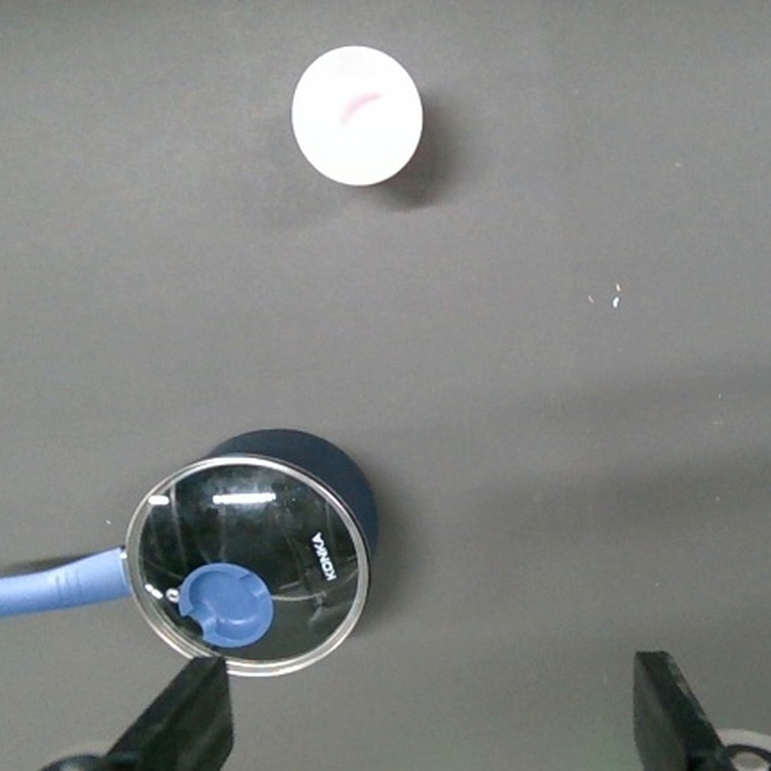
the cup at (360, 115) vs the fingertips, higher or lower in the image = higher
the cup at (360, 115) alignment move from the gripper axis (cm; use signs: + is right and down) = [-6.1, -23.2]
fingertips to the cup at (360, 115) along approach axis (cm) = 27.1
